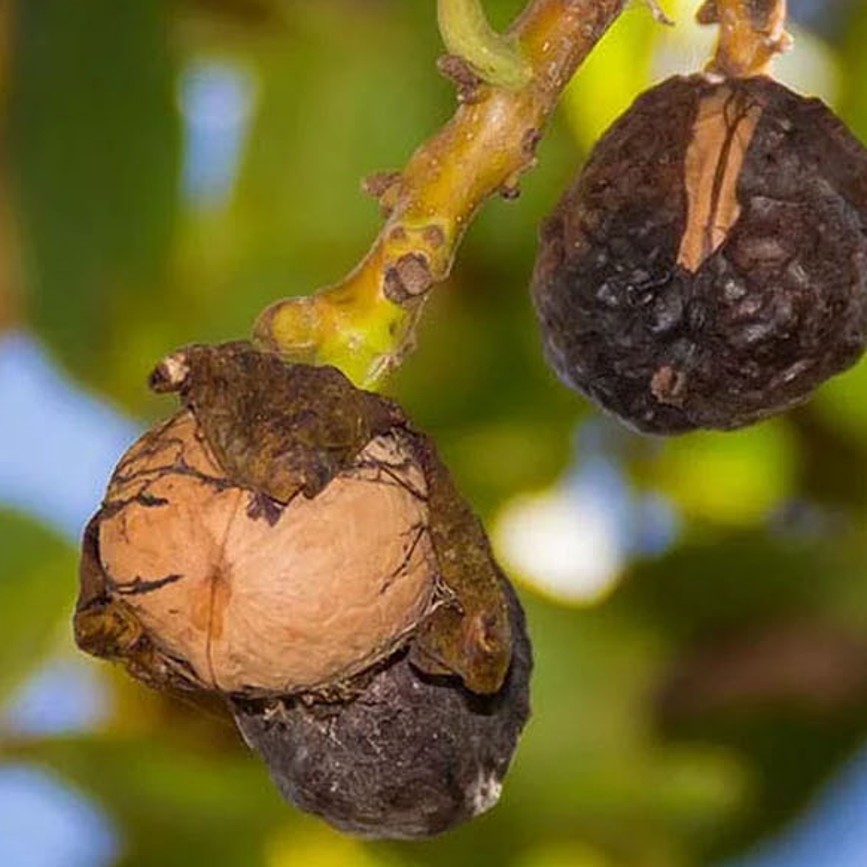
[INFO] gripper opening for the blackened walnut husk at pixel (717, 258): 0.04 metres
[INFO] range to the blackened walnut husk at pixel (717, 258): 0.41 metres
